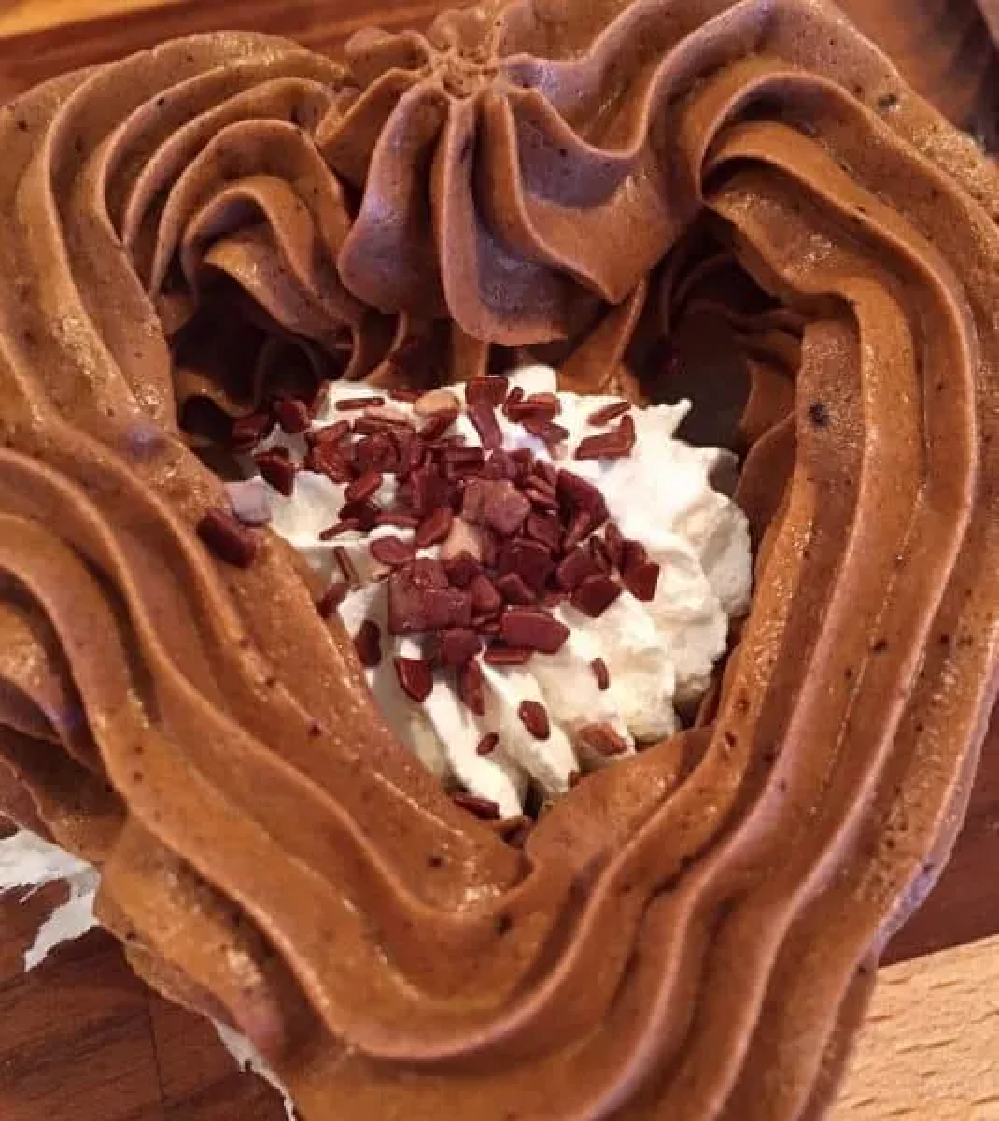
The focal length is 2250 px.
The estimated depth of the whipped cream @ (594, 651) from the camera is 19 centimeters.
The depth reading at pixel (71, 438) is 18 centimeters.
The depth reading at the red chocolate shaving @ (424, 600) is 19 centimeters.
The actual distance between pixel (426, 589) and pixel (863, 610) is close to 4 centimeters.
